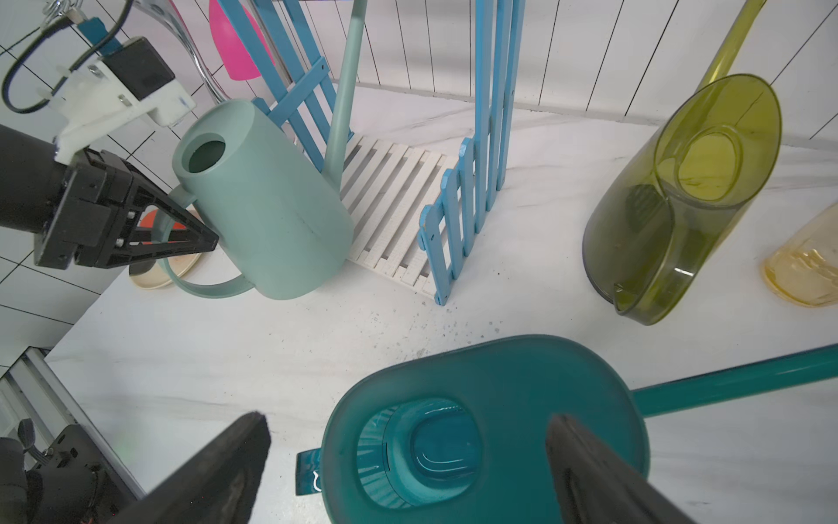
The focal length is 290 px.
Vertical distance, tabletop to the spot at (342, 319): 0 millimetres
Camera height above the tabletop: 352 millimetres
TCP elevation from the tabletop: 246 millimetres
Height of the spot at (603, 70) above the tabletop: 55 millimetres
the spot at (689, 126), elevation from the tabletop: 144 millimetres
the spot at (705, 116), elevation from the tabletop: 149 millimetres
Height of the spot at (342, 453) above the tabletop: 175 millimetres
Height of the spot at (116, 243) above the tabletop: 217 millimetres
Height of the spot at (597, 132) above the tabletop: 0 millimetres
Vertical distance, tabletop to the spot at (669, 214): 136 millimetres
